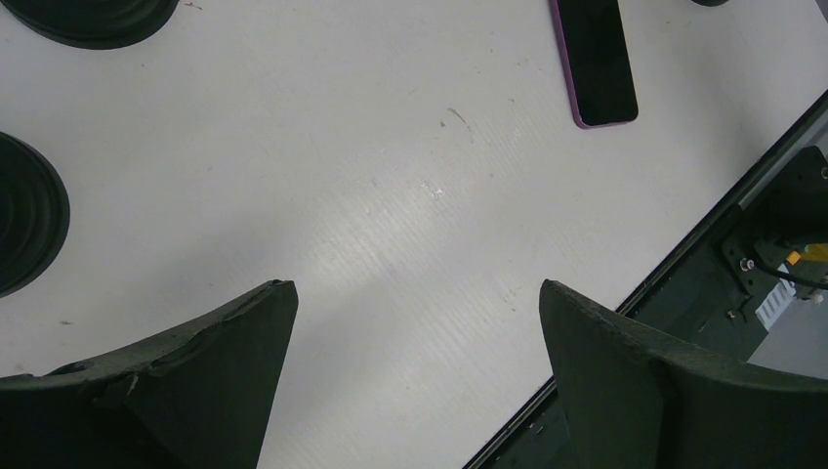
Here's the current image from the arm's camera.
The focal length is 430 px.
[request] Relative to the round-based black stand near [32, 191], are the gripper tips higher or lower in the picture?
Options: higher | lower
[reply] lower
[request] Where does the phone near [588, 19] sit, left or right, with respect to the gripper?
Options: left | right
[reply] right
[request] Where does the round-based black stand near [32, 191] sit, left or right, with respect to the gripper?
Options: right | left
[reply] left
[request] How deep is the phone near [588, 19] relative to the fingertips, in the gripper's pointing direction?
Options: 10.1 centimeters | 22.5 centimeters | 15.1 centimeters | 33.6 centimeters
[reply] 33.6 centimeters
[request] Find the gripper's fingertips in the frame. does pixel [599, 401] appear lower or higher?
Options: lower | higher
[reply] lower
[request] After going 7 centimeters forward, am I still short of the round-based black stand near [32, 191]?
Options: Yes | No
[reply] Yes
